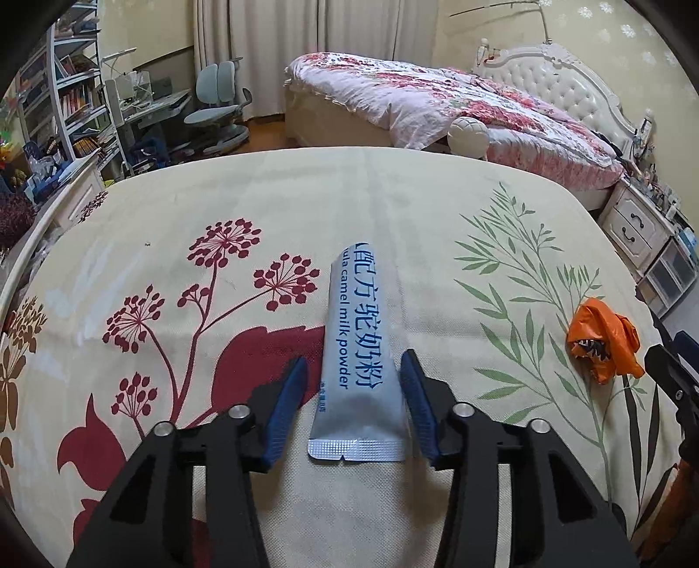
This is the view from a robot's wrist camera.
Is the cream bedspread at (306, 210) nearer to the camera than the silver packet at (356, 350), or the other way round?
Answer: the silver packet
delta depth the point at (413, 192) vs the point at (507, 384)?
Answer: 10.6 cm
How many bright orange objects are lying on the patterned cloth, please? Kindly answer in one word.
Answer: One
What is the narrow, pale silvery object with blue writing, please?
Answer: A camel milk powder sachet
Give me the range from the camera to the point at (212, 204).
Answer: 21.0 cm
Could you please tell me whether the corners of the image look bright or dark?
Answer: Dark, with rounded shading
